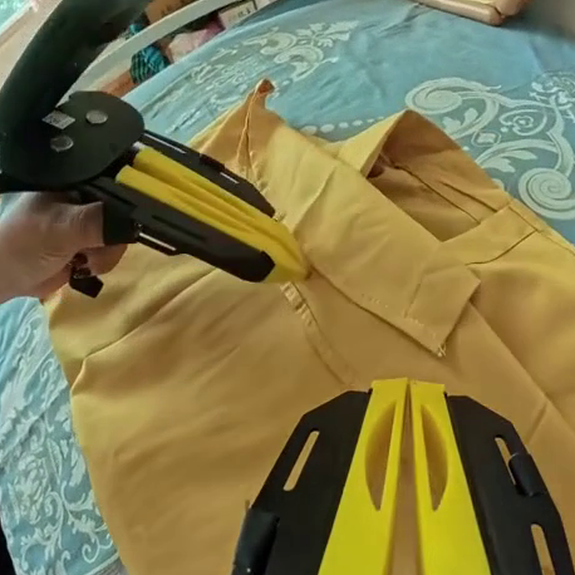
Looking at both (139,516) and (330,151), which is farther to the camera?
(330,151)

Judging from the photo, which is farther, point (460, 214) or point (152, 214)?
point (460, 214)

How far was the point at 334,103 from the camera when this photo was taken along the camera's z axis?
0.394 meters

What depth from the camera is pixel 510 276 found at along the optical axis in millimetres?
188

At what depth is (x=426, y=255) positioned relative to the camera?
20.8 cm

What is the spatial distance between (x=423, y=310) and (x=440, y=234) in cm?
8.0

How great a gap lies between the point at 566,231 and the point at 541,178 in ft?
0.203

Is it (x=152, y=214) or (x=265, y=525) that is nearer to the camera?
(x=265, y=525)

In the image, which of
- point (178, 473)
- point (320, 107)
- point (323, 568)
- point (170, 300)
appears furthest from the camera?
point (320, 107)

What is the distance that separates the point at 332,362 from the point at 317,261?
2.74 inches

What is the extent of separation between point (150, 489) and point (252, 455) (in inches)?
3.24

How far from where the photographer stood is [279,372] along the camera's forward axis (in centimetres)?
22.6

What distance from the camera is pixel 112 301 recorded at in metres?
0.318

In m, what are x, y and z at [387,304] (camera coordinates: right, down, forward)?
(0.060, 0.009, 0.210)

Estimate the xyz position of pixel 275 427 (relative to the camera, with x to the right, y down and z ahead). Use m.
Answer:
(-0.010, 0.084, 0.207)

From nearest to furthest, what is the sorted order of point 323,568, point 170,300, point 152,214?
1. point 323,568
2. point 152,214
3. point 170,300

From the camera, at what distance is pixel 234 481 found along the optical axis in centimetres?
19.7

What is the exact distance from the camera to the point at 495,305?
7.26 inches

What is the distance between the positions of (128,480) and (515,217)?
0.339 metres

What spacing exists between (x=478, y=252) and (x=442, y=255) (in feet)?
0.105

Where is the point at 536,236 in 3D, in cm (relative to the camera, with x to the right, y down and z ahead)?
(17.1, -4.7, 21.1)

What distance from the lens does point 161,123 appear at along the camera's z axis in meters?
0.517

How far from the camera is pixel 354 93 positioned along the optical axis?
39.5cm
